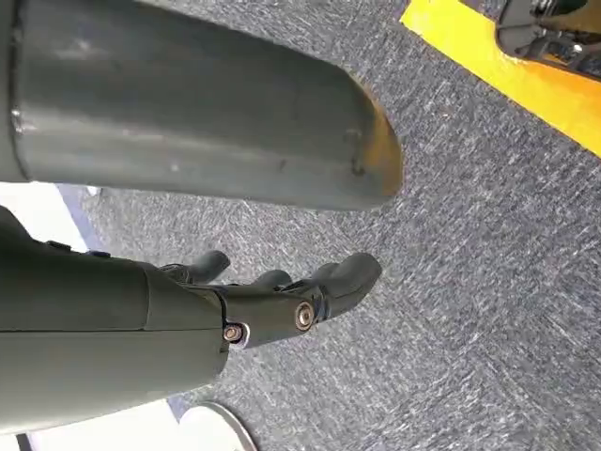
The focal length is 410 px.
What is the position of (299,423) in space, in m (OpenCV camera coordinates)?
(-0.005, 0.430, 0.880)

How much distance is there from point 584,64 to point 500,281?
284mm

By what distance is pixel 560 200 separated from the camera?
0.536 meters

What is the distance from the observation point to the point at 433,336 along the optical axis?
664 millimetres

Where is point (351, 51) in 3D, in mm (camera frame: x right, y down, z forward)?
(85, -296, 700)

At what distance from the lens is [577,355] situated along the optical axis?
54.3 cm

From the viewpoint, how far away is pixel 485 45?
1.872 feet

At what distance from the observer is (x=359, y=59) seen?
0.692 m

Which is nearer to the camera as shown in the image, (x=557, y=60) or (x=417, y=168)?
(x=557, y=60)

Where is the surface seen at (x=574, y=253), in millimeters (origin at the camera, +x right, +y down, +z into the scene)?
(339, 35, 532)

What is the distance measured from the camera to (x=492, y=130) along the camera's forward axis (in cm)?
57.6

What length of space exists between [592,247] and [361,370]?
1.368ft

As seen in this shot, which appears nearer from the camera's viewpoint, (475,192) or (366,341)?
(475,192)

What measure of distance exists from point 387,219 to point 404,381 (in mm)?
280

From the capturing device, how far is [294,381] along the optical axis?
87.2cm

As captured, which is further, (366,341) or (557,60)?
(366,341)

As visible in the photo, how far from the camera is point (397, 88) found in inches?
25.79

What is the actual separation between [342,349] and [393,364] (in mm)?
106

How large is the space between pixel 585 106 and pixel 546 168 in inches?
3.17

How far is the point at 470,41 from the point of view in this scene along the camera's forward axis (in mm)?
581

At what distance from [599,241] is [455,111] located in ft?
0.804
